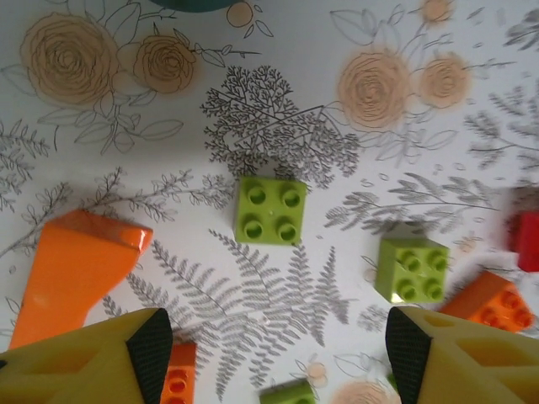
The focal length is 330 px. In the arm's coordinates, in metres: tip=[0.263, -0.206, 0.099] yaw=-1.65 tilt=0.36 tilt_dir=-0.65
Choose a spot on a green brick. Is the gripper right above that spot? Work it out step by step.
Green brick: at (269, 209)
Where the gripper would land: (245, 244)
Offset right in the picture ≈ 0.009 m
Offset up in the picture ≈ 0.022 m
Picture right, in the arm's axes = (cos(yaw), sin(yaw)) = (cos(-1.65), sin(-1.65)) = (-0.079, -0.997)
Picture up, in the arm's axes = (-sin(yaw), cos(yaw)) = (0.997, -0.079)
Move = offset right · picture right + offset up · picture up = 0.009 · (-0.079, -0.997) + 0.022 · (0.997, -0.079) = (0.021, -0.011) m
Target = tip + move = (0.263, -0.206) + (0.021, -0.011) = (0.284, -0.217) m
Distance to move = √(0.021² + (-0.011)²) = 0.024 m
Lined up (within 0.02 m)? 0.024 ≥ 0.02, so no
